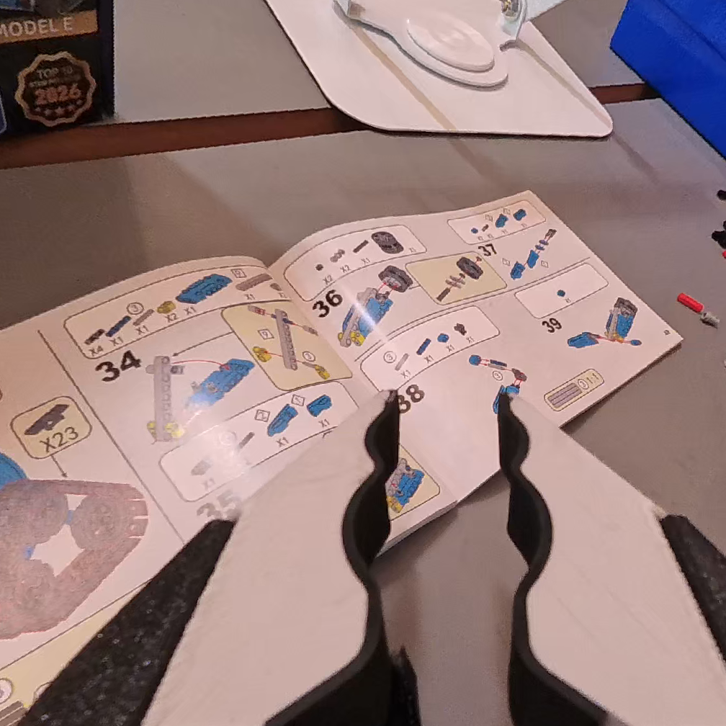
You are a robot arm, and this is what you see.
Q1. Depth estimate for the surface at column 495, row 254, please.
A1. 30.5 centimeters

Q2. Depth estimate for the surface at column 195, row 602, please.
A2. 7.9 centimeters

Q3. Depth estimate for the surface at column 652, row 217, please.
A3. 37.9 centimeters

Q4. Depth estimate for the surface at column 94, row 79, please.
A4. 27.8 centimeters

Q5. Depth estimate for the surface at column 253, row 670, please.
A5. 6.8 centimeters

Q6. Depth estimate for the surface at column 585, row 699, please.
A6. 5.8 centimeters

